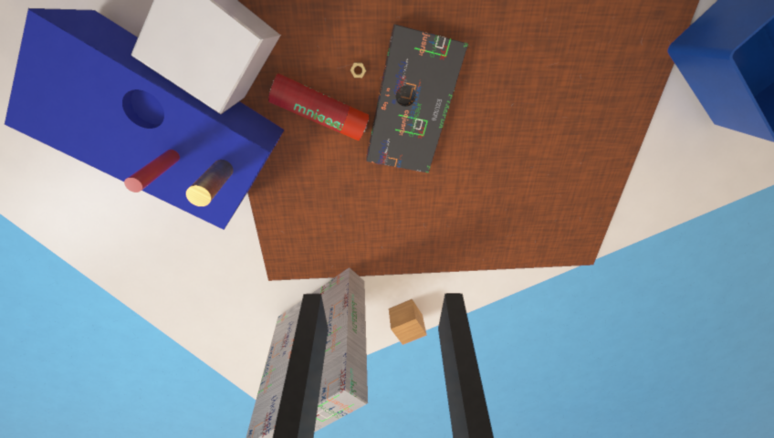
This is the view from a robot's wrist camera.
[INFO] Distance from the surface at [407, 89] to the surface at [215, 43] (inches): 5 inches
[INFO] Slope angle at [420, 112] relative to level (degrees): 0 deg
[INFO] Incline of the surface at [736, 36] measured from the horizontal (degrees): 90 deg
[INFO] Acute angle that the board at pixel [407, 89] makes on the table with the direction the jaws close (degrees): 77 deg
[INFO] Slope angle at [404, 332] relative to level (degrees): 0 deg
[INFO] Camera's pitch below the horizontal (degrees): 59 deg
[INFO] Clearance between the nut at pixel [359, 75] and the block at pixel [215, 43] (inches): 2 inches
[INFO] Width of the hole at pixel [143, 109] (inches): 1 inch
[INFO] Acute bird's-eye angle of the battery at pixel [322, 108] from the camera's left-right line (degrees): 26 deg
